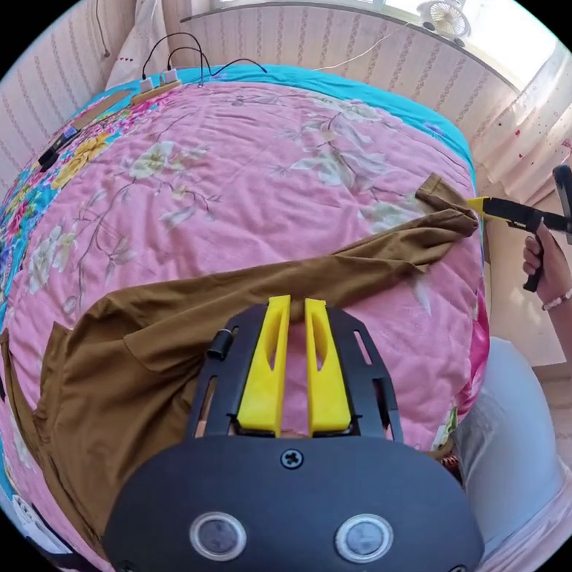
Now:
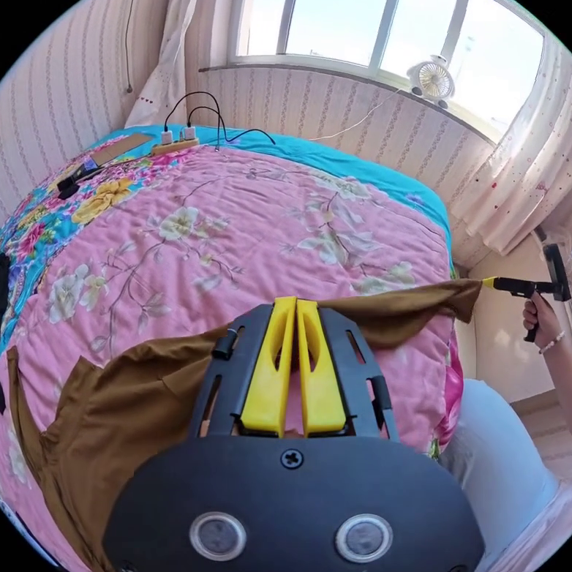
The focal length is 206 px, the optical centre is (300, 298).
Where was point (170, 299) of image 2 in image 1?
[137, 241]
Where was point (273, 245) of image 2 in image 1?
[260, 168]
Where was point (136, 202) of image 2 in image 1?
[111, 151]
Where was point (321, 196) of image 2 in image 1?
[321, 116]
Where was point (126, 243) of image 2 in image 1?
[97, 192]
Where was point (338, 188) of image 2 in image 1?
[341, 109]
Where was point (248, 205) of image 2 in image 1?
[232, 130]
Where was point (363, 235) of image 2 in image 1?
[373, 156]
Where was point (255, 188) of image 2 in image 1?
[242, 113]
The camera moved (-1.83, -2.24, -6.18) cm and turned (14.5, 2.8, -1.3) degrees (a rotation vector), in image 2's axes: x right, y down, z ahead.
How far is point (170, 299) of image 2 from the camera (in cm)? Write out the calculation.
In image 1: (137, 241)
Lens distortion: too large to triangulate
Depth by eye: about 25.5 cm
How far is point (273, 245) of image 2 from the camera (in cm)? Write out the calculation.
In image 1: (260, 168)
Lens distortion: too large to triangulate
Depth by eye: about 34.0 cm
